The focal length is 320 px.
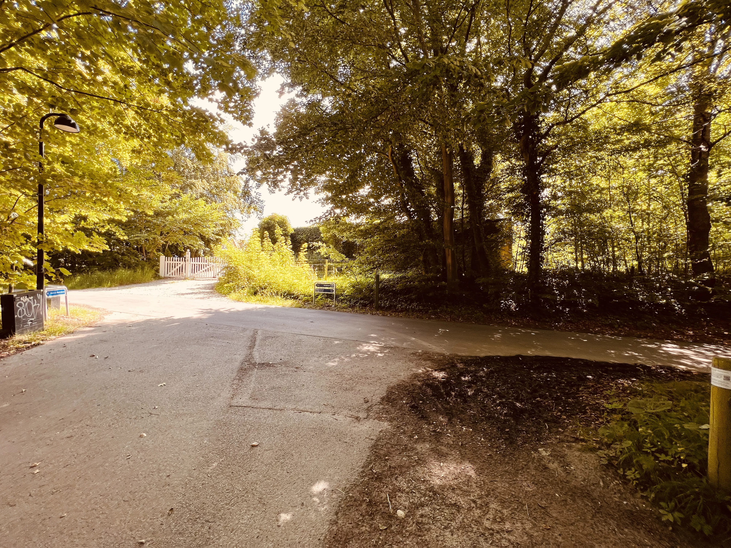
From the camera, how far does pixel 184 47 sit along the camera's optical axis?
2.68 m

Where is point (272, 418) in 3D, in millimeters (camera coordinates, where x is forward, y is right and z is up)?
(3299, -958, -1489)

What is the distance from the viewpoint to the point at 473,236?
10.2m

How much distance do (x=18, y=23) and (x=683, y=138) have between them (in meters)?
13.0

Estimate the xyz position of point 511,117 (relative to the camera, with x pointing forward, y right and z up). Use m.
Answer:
(5.07, 2.31, 2.48)

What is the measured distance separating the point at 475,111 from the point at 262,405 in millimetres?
5190

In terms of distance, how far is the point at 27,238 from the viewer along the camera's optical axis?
859 cm

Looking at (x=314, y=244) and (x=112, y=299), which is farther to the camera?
(x=314, y=244)

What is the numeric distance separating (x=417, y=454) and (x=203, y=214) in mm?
19642

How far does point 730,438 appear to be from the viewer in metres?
2.06

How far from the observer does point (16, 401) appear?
3.56m

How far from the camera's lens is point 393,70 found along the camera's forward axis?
23.8ft

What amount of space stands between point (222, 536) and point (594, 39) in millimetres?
11991

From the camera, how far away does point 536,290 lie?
29.1ft

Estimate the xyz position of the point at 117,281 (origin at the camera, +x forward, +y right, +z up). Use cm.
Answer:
(1655, -1279, -41)

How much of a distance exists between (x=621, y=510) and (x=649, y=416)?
3.68 feet

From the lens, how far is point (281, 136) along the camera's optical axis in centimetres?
888

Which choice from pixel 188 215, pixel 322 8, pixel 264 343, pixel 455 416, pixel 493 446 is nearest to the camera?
pixel 493 446

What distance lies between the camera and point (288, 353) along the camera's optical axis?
213 inches

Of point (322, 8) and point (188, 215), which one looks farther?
point (188, 215)

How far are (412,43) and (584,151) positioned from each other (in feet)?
17.7

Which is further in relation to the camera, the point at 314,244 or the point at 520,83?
the point at 314,244

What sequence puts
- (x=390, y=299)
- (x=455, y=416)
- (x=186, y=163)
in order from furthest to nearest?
1. (x=186, y=163)
2. (x=390, y=299)
3. (x=455, y=416)
